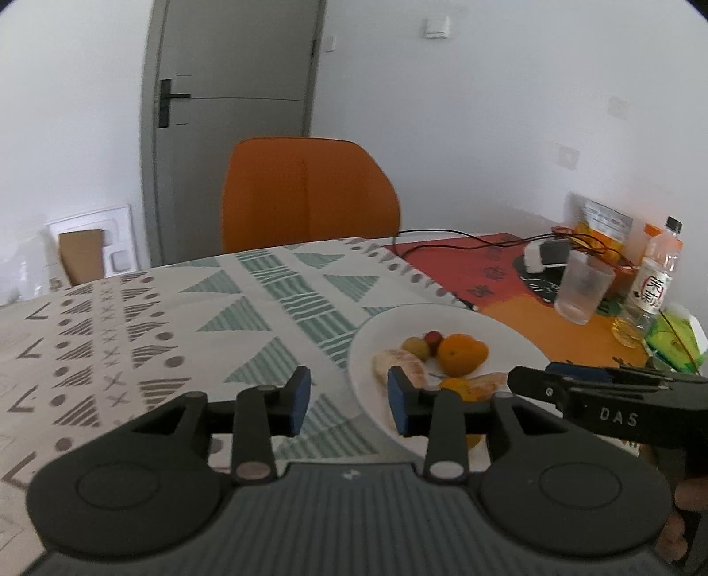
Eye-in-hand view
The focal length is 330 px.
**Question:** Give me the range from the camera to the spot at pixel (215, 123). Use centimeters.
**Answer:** approximately 134 cm

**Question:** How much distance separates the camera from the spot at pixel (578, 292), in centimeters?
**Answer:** approximately 44 cm

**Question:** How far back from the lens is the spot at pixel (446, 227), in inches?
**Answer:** approximately 42 in

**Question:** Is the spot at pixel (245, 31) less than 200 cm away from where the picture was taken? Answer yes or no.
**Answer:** yes

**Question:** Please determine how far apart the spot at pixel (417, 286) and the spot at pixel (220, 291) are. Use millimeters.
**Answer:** approximately 263 mm

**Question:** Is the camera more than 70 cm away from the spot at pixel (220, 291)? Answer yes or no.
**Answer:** no

